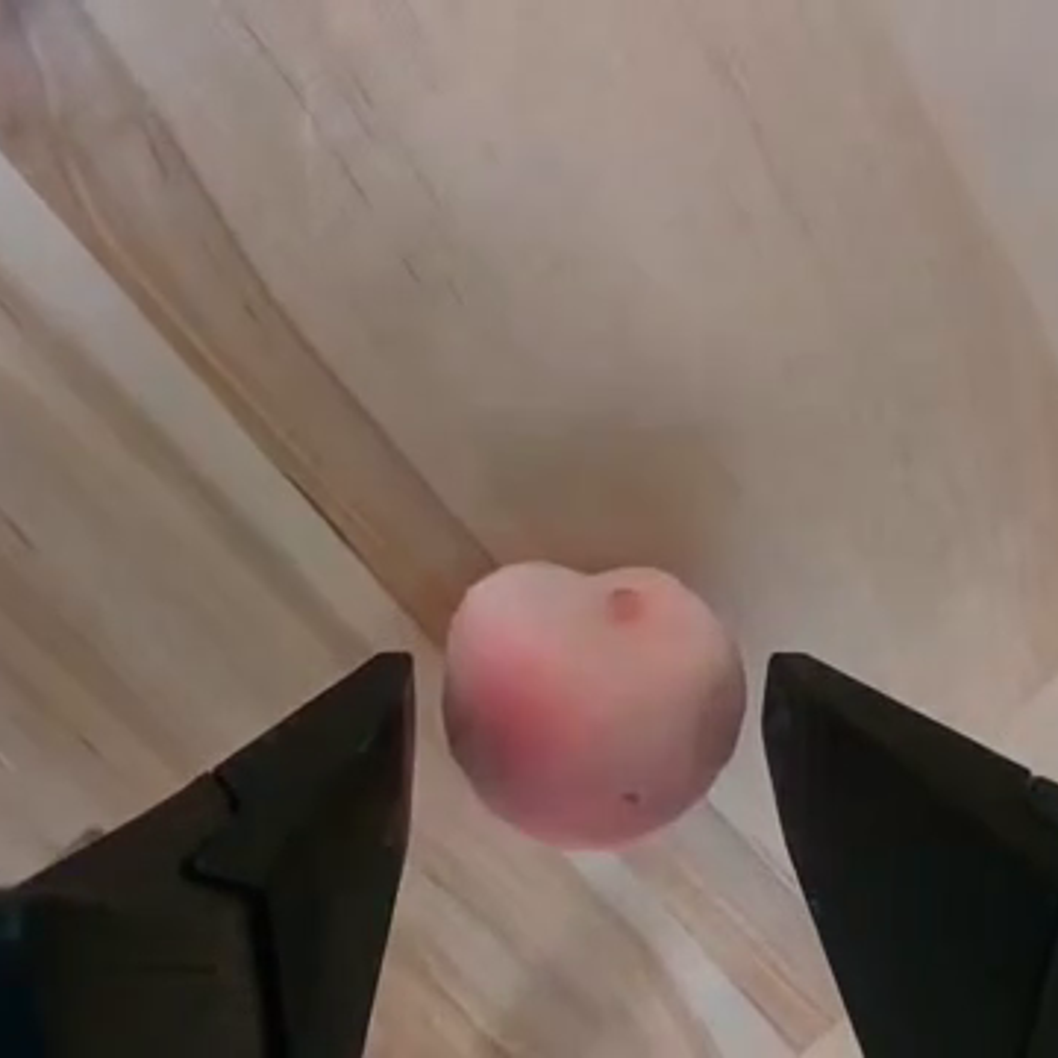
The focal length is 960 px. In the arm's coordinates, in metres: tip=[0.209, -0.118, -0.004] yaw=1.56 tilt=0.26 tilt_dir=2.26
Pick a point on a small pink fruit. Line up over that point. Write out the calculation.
Small pink fruit: pixel (595, 665)
Going straight down, the gripper lands at: (608, 702)
Gap right in the image ~ -0.005 m
Gap up in the image ~ 0.008 m
Image right, in the arm's axes = (cos(yaw), sin(yaw)) = (cos(1.56), sin(1.56)) = (0.011, 1.000)
Image up, in the arm's axes = (-sin(yaw), cos(yaw)) = (-1.000, 0.011)
Move = gap right * image right + gap up * image up = -0.005 * (0.011, 1.000) + 0.008 * (-1.000, 0.011) = (-0.008, -0.005) m
Target = tip + move = (0.209, -0.118) + (-0.008, -0.005) = (0.201, -0.123) m
Length of the move = sqrt((-0.008)**2 + (-0.005)**2) = 0.009 m
Lined up to begin with (within 0.02 m)? 0.009 < 0.02, so yes
